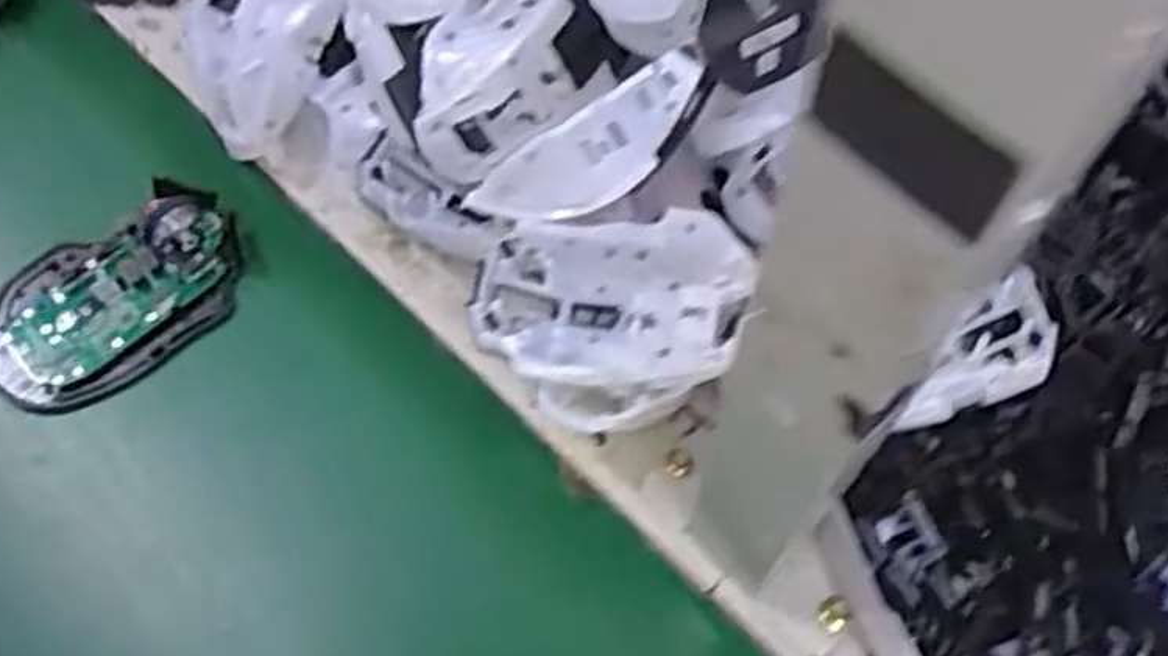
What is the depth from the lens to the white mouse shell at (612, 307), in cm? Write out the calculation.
Edges: (468, 309), (746, 309)
Physical span across the line of sight: about 10.5 cm
Span in the image = 746 - 468 = 278 px
Focal length: about 1070 px
Distance = focal length * physical span / span in the image = 1070 * 10.5 / 278 = 40.4 cm
